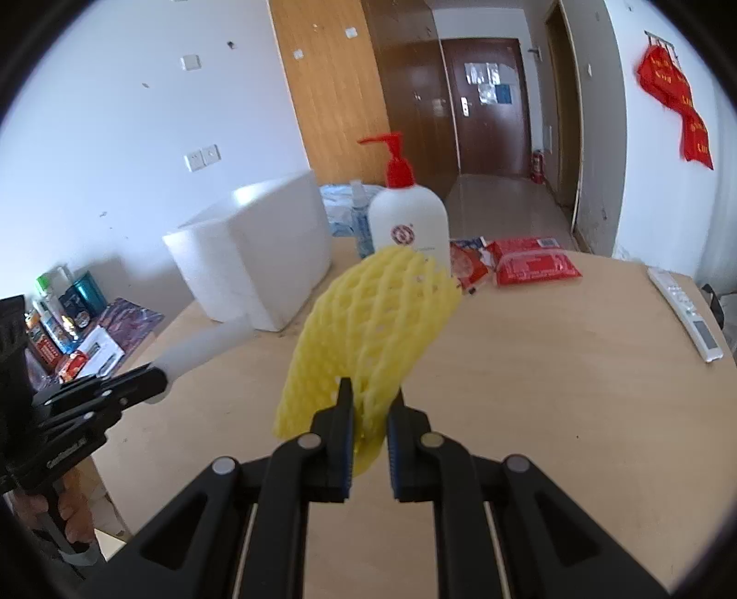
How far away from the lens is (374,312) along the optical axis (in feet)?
0.35

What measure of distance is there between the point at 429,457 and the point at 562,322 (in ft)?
0.92

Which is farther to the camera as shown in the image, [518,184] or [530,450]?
[518,184]

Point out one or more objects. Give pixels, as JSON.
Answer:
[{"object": "remote", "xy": [686, 318]}, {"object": "foam net", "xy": [372, 327]}]

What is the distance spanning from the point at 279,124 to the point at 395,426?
5.760ft

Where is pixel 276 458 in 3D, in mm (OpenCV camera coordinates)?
(-26, 40, 68)

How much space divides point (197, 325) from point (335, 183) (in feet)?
5.00

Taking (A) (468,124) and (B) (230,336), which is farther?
(A) (468,124)

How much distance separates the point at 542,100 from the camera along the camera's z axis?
6.954 ft

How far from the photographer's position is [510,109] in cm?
256.5

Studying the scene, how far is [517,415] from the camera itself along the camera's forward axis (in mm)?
202

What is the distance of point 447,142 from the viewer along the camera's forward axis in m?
2.68

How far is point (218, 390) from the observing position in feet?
0.95

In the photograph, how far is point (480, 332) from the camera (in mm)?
284

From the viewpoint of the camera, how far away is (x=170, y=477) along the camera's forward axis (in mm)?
201

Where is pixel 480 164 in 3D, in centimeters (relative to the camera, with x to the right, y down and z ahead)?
(151.7, -204.0, 326.6)

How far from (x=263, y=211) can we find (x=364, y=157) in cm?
144.2

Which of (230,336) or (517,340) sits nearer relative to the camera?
(230,336)
